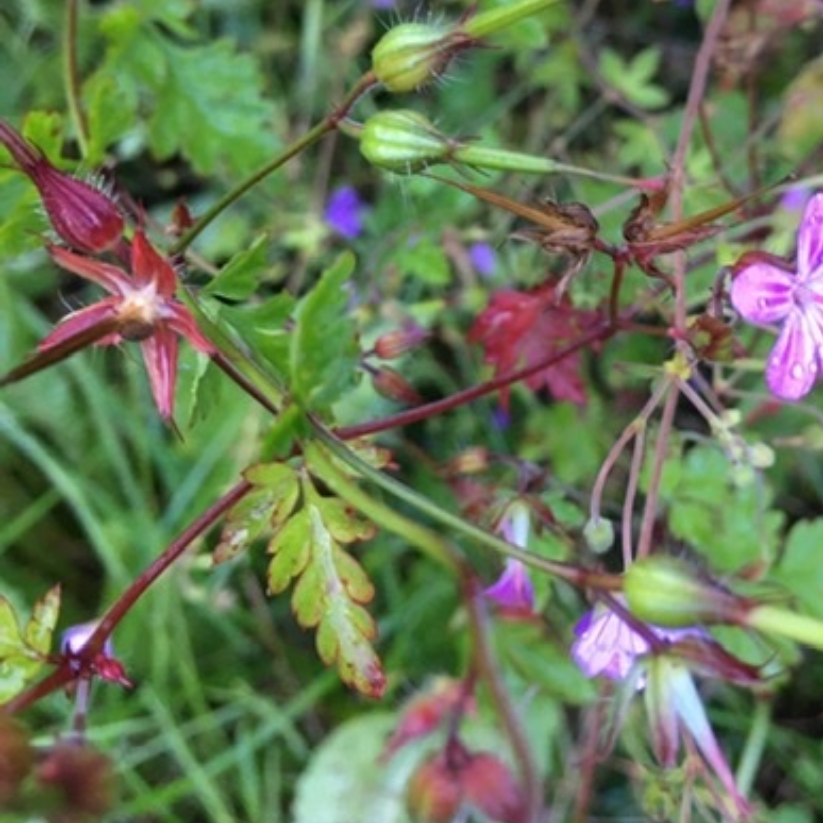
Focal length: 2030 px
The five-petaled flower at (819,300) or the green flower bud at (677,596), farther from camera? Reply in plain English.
When the five-petaled flower at (819,300) and the green flower bud at (677,596) are compared by camera distance, the farther is the five-petaled flower.
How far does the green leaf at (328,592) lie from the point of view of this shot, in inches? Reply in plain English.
From the viewpoint of this photo, the green leaf at (328,592) is 6.3 in away.
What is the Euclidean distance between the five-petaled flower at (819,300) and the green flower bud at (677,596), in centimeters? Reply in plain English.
A string stretched from the five-petaled flower at (819,300) to the green flower bud at (677,596) would measure 4.2 cm.
